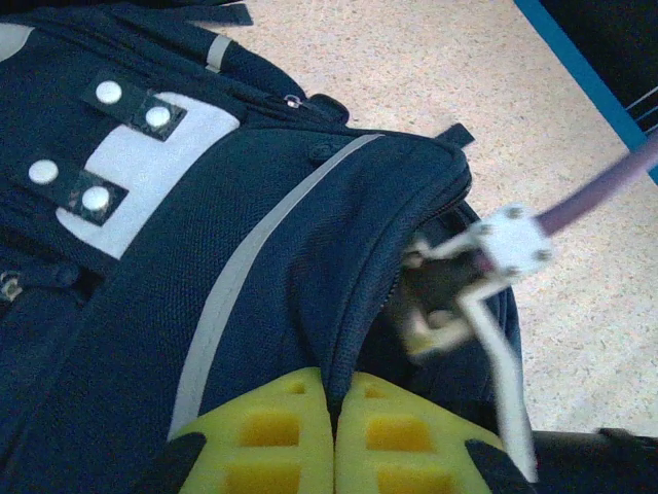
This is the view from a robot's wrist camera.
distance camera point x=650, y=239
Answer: Its depth is about 0.419 meters.
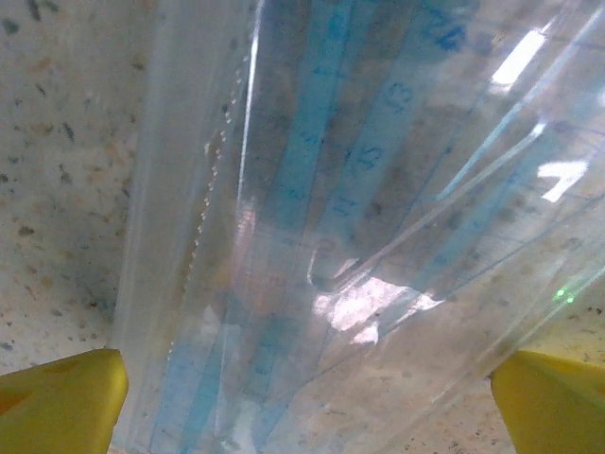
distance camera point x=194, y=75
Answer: Its depth is about 0.060 meters.
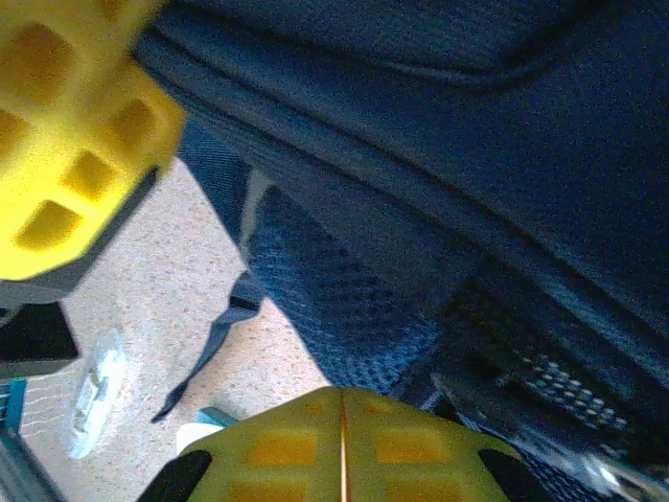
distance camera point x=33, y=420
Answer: Its depth is about 0.505 meters.
